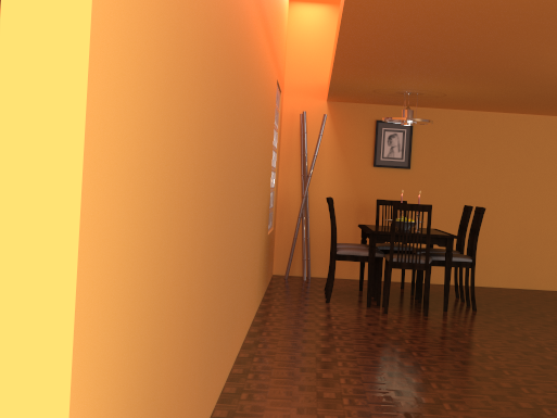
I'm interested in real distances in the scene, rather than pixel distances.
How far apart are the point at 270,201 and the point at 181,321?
5643 millimetres

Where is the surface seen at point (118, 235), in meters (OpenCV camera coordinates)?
(-0.27, 0.04, 1.67)

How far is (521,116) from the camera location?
927 centimetres

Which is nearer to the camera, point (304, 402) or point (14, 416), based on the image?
point (14, 416)

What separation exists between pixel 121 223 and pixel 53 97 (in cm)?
35

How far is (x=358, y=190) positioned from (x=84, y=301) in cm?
797

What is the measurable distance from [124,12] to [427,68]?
5.00 meters

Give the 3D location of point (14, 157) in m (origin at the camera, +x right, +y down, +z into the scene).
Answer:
(-0.37, -0.07, 1.39)

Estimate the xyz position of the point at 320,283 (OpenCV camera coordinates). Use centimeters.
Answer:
(39, 68, 875)

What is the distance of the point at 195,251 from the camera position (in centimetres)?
283

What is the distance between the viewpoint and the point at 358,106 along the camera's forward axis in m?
9.33

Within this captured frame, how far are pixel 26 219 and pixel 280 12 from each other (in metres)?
6.38

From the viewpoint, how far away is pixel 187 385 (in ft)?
9.23

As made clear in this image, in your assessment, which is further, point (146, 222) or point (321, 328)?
point (321, 328)

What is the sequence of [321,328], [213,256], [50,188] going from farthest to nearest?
[321,328] → [213,256] → [50,188]

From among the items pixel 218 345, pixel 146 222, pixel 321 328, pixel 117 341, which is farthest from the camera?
pixel 321 328

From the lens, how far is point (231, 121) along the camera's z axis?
3.76 metres

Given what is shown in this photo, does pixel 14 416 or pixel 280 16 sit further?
pixel 280 16

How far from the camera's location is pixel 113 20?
5.01 feet

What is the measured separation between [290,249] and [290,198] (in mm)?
496

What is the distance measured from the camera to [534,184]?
9.28m

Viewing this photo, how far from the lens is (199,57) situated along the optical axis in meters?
2.63

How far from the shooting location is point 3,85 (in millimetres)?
1386
